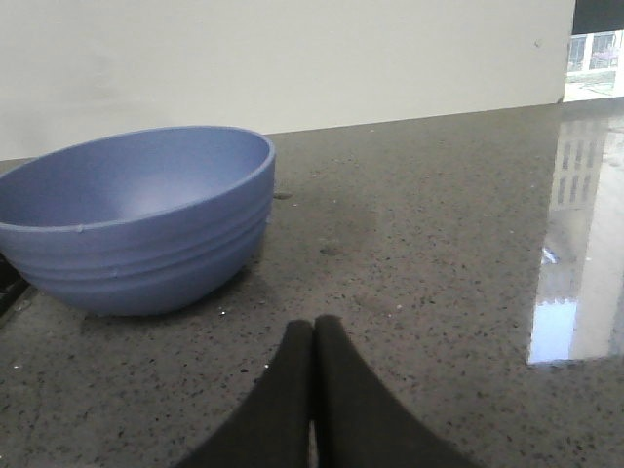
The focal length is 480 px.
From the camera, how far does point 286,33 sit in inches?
20.84

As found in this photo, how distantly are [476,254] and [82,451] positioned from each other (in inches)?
8.60

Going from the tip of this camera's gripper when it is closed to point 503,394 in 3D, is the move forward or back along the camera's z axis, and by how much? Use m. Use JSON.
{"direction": "forward", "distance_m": 0.071}

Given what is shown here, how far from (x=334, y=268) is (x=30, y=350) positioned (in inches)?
6.42

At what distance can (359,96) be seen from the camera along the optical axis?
1.861 feet

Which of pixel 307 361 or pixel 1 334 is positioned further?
pixel 1 334

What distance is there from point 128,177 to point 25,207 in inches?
2.68

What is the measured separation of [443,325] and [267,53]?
406mm

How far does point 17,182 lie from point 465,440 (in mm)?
258

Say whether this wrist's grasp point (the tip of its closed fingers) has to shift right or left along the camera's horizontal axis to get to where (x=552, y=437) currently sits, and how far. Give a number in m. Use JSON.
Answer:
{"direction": "right", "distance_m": 0.082}

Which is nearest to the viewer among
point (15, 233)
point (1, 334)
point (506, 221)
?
point (15, 233)

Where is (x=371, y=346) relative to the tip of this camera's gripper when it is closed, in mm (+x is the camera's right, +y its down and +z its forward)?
(25, 24, 101)

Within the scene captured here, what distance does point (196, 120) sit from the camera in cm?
55.8

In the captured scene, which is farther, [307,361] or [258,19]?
[258,19]

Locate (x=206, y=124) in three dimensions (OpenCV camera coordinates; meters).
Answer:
(-0.128, -0.117, 0.561)

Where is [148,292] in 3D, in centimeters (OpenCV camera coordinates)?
(-7.6, 3.1, 21.7)

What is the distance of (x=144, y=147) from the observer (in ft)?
1.050

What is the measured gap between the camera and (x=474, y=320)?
229 millimetres

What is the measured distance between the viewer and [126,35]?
0.512 meters

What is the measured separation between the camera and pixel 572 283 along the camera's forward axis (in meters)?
0.249

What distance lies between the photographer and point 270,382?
84 millimetres

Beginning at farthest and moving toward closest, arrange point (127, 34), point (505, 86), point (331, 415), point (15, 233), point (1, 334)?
point (505, 86) → point (127, 34) → point (1, 334) → point (15, 233) → point (331, 415)

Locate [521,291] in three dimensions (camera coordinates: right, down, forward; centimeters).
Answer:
(10.5, 3.4, 24.7)

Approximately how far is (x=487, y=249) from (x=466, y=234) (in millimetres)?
21

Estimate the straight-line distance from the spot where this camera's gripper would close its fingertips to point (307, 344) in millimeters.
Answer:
21

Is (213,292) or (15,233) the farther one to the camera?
(213,292)

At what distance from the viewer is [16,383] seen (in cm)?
22.1
